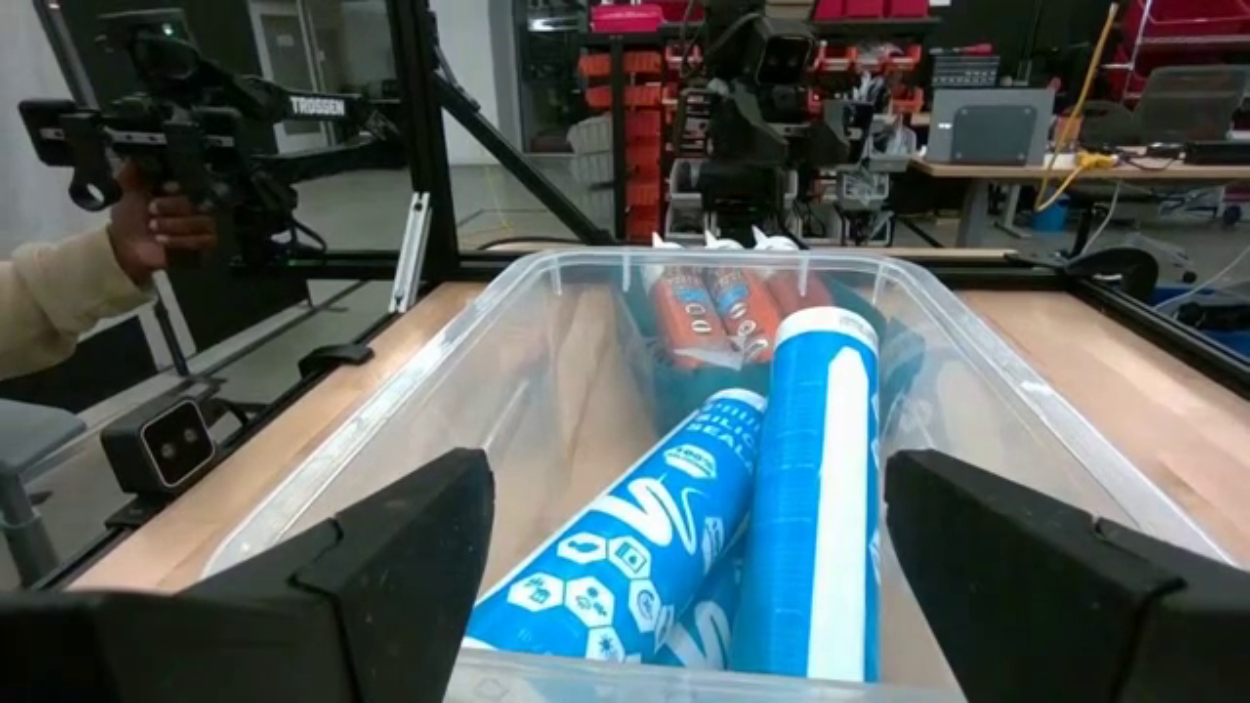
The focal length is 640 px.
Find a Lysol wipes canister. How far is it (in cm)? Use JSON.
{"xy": [592, 598], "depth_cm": 16.3}
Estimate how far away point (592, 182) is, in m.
2.688
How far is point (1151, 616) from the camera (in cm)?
5.7
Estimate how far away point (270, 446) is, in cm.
43.9
